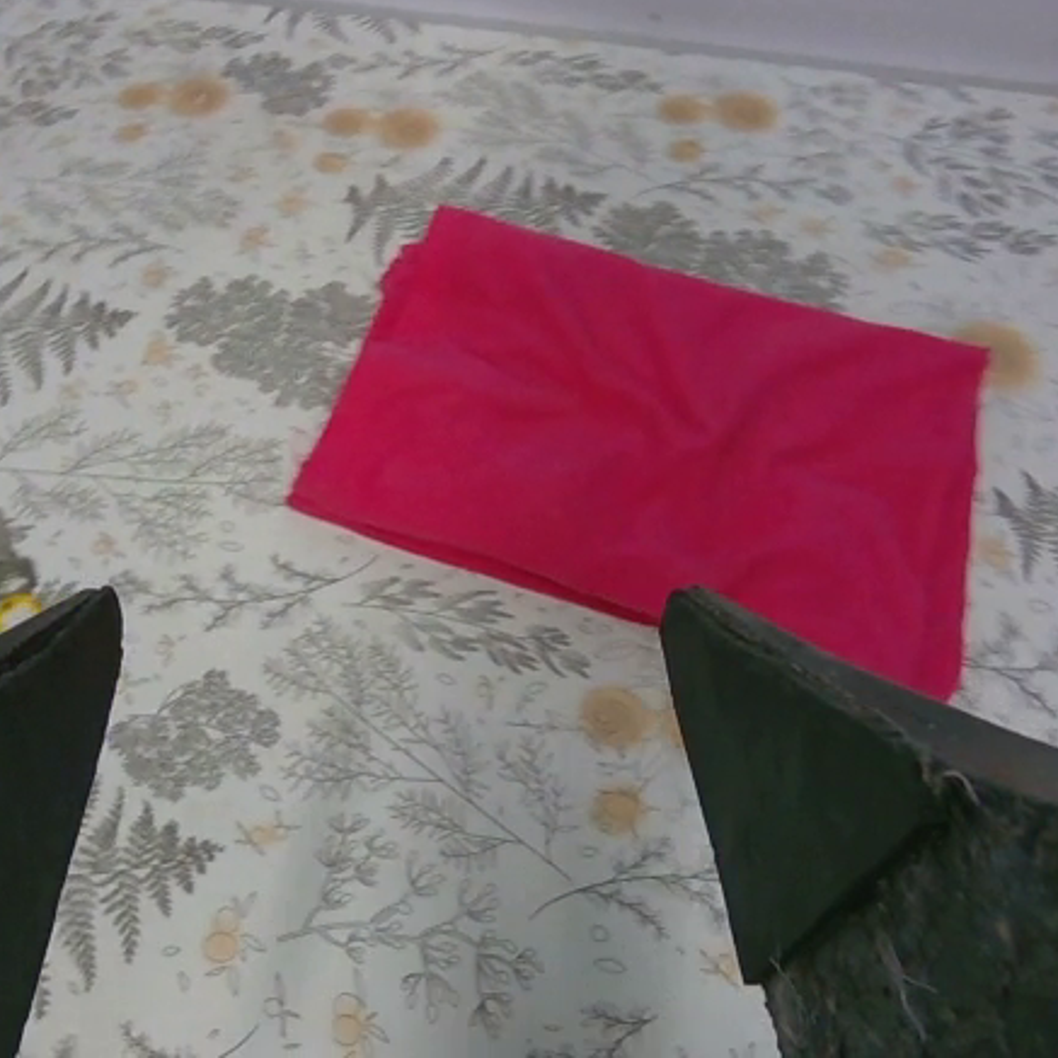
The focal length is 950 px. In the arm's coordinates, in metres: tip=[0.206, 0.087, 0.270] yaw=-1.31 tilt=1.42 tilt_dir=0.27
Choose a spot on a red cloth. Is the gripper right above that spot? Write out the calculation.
Red cloth: at (575, 422)
Where the gripper would land: (440, 879)
Error right in the picture: about 0.070 m
Error up in the picture: about 0.203 m
Picture right, in the arm's axes = (cos(yaw), sin(yaw)) = (cos(-1.31), sin(-1.31)) = (0.258, -0.966)
Picture up, in the arm's axes = (-sin(yaw), cos(yaw)) = (0.966, 0.258)
Move = error right * picture right + error up * picture up = 0.070 * (0.258, -0.966) + 0.203 * (0.966, 0.258) = (0.214, -0.015) m
New position = tip + move = (0.206, 0.087) + (0.214, -0.015) = (0.420, 0.072) m
Distance to move = sqrt(0.214^2 + (-0.015)^2) = 0.215 m
Lined up (within 0.02 m)? 0.215 >= 0.02, so no
